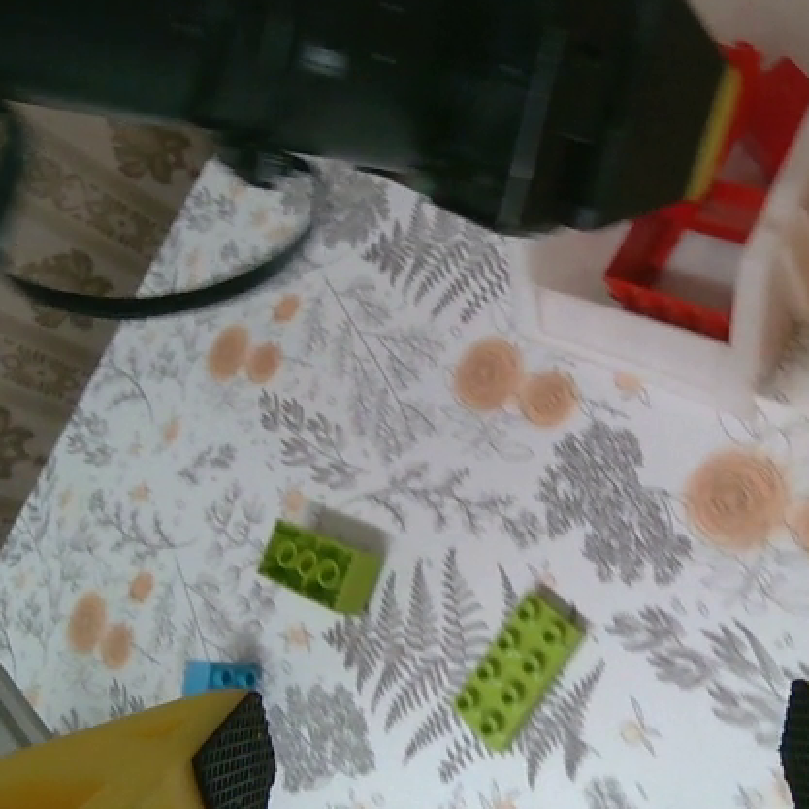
To open up the sideways distance to the blue lego located at column 229, row 674, should the arm shift left or right as seen by the wrist camera?
Answer:
Right
If this picture were projected onto a screen, which side would the blue lego located at column 229, row 674 be on for the audience in front: right or left?
Answer:
Left
